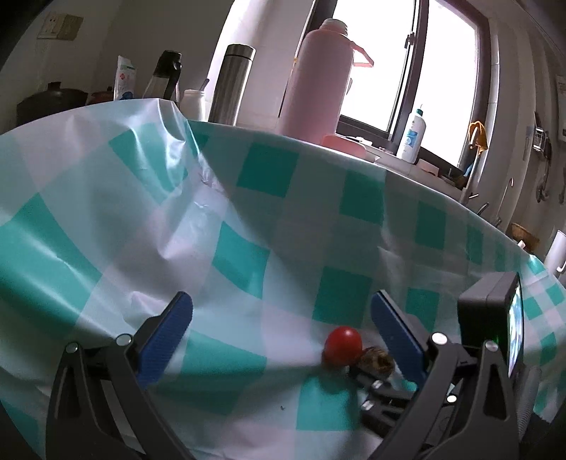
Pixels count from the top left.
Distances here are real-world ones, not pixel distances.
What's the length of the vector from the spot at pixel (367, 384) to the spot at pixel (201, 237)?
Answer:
18.0 cm
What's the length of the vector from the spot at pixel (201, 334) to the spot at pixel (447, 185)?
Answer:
111.2 cm
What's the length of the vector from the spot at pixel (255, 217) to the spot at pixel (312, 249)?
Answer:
6.6 cm
